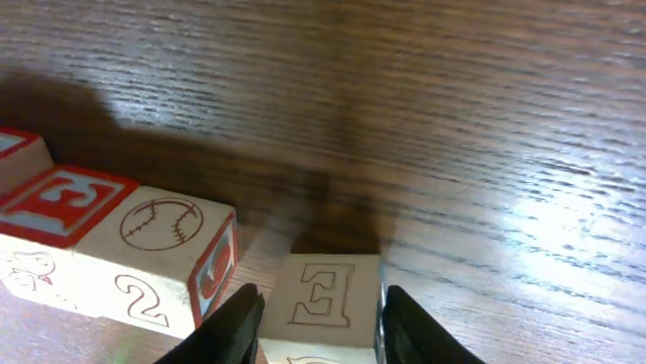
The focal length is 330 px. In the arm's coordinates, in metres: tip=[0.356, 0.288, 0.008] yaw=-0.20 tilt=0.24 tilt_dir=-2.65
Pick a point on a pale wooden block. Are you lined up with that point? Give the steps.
Pale wooden block: pixel (319, 327)
Where the gripper would land: (319, 301)
Error right in the image ≈ 0.003 m
Error up in the image ≈ 0.007 m (as if seen from straight overhead; perspective puts the point's pixel below the landing spot)
Image right, in the arm's axes = (cos(yaw), sin(yaw)) = (cos(-0.20), sin(-0.20)) = (0.980, -0.199)
Image up, in the arm's axes = (-sin(yaw), cos(yaw)) = (0.199, 0.980)
Move = error right × image right + error up × image up = 0.003 × (0.980, -0.199) + 0.007 × (0.199, 0.980) = (0.004, 0.006) m
Goal = tip + move = (0.356, 0.288) + (0.004, 0.006) = (0.360, 0.294) m
Length of the move = √(0.004² + 0.006²) = 0.007 m
Lined up (within 0.02 m)? 0.007 < 0.02, so yes
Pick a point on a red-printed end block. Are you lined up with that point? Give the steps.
Red-printed end block: pixel (212, 273)
Where the gripper would land: (319, 301)
Error right in the image ≈ -0.029 m
Error up in the image ≈ 0.009 m
Image right, in the arm's axes = (cos(yaw), sin(yaw)) = (cos(-0.20), sin(-0.20)) = (0.980, -0.199)
Image up, in the arm's axes = (-sin(yaw), cos(yaw)) = (0.199, 0.980)
Move = error right × image right + error up × image up = -0.029 × (0.980, -0.199) + 0.009 × (0.199, 0.980) = (-0.027, 0.015) m
Goal = tip + move = (0.356, 0.288) + (-0.027, 0.015) = (0.329, 0.303) m
Length of the move = √((-0.027)² + 0.015²) = 0.031 m
Lined up (within 0.02 m)? 0.031 ≥ 0.02, so no
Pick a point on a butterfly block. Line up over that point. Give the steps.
Butterfly block: pixel (52, 210)
Where the gripper would land: (319, 301)
Error right in the image ≈ -0.073 m
Error up in the image ≈ 0.026 m
Image right, in the arm's axes = (cos(yaw), sin(yaw)) = (cos(-0.20), sin(-0.20)) = (0.980, -0.199)
Image up, in the arm's axes = (-sin(yaw), cos(yaw)) = (0.199, 0.980)
Move = error right × image right + error up × image up = -0.073 × (0.980, -0.199) + 0.026 × (0.199, 0.980) = (-0.066, 0.040) m
Goal = tip + move = (0.356, 0.288) + (-0.066, 0.040) = (0.290, 0.328) m
Length of the move = √((-0.066)² + 0.040²) = 0.077 m
Lined up to begin with (within 0.02 m)? 0.077 ≥ 0.02, so no
